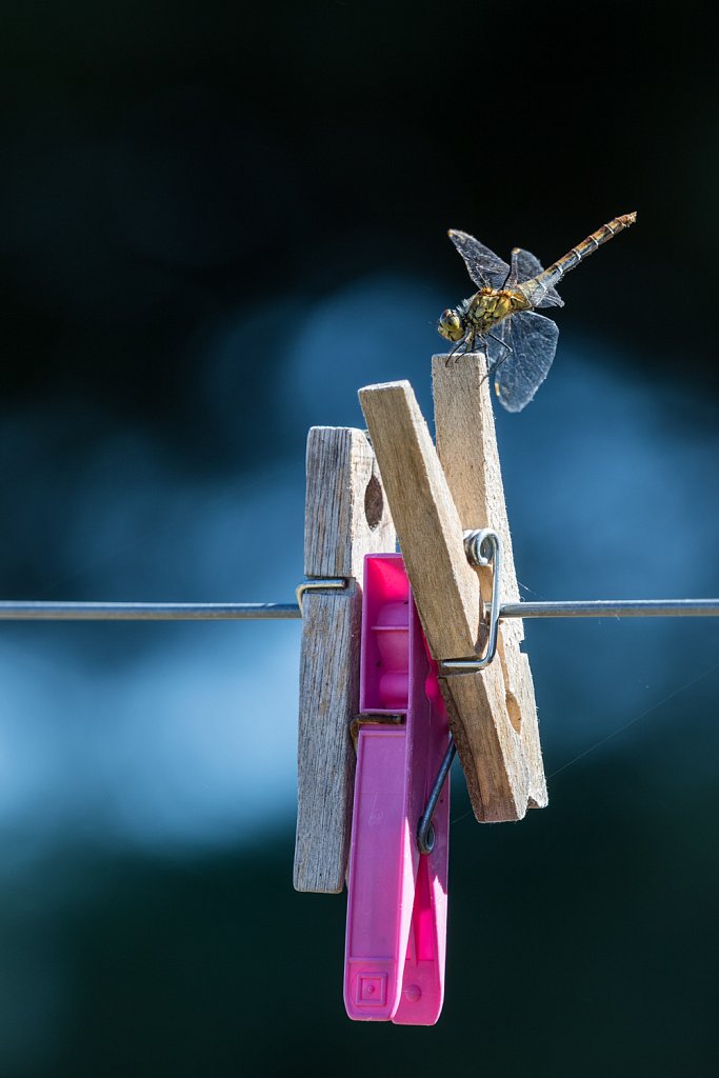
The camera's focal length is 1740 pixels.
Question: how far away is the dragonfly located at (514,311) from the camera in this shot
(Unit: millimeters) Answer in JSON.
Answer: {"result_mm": 316}

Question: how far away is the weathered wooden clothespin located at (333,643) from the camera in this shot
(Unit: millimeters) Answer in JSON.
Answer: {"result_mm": 248}

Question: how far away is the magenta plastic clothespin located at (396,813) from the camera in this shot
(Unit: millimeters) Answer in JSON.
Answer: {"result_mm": 245}

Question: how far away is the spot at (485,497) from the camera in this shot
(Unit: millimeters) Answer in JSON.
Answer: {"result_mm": 259}

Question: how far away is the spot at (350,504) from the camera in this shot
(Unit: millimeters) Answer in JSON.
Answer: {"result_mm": 249}

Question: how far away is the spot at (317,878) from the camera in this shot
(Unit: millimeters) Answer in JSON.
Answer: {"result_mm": 246}

